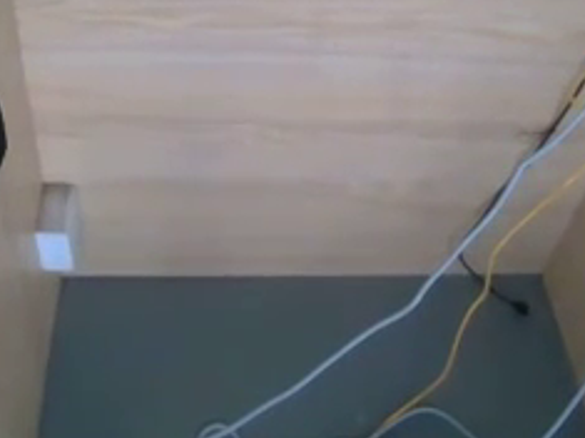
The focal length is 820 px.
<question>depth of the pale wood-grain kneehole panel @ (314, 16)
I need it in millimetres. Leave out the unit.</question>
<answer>960</answer>
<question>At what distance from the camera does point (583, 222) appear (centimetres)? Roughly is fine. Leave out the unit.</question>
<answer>126</answer>
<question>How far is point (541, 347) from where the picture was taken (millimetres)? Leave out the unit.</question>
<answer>1326</answer>
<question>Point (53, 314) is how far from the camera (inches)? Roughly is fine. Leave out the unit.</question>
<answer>50</answer>
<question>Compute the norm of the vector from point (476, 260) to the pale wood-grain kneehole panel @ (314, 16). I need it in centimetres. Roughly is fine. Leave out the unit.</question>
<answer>57</answer>
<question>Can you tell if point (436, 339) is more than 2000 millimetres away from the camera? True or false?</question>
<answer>False.</answer>
